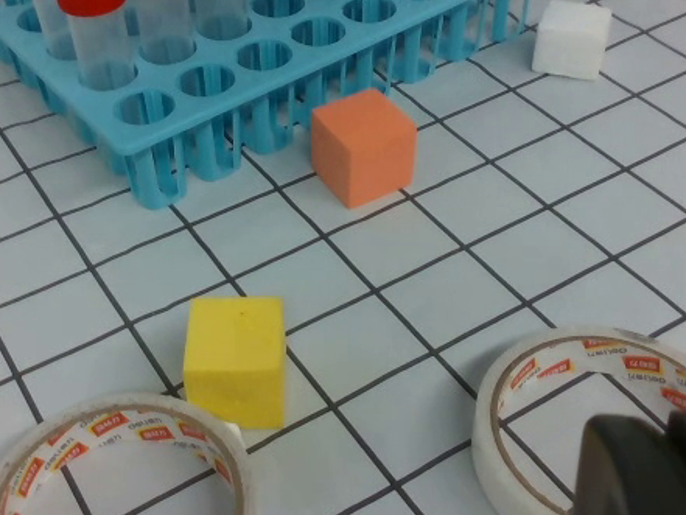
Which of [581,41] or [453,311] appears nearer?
[453,311]

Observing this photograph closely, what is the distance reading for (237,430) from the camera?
0.327 metres

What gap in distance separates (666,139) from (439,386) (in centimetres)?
19.2

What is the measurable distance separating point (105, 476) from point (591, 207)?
241 mm

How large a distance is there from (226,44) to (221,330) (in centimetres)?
16.4

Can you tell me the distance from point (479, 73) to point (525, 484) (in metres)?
0.260

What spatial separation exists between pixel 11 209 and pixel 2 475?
0.158m

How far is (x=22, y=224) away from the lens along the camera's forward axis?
421 mm

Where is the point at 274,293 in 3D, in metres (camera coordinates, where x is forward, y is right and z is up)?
(0.392, -0.028, -0.015)

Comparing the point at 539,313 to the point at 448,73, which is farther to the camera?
the point at 448,73

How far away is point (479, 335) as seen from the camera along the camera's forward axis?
1.242 ft

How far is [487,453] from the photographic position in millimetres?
321

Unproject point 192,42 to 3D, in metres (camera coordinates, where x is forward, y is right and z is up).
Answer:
(0.431, -0.069, 0.099)

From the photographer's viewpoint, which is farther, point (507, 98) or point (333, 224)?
point (507, 98)

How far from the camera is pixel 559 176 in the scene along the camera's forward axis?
44.7 centimetres

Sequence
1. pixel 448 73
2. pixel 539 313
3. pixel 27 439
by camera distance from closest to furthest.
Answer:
1. pixel 27 439
2. pixel 539 313
3. pixel 448 73

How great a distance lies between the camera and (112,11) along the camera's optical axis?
38.9cm

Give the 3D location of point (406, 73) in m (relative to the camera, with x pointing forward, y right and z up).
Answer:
(0.496, 0.033, 0.096)

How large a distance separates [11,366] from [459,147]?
23.1 centimetres

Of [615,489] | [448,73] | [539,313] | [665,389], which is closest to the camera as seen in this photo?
[615,489]

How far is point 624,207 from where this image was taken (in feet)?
1.417

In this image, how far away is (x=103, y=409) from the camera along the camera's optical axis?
0.326m

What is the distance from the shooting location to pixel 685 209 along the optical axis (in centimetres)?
43.1
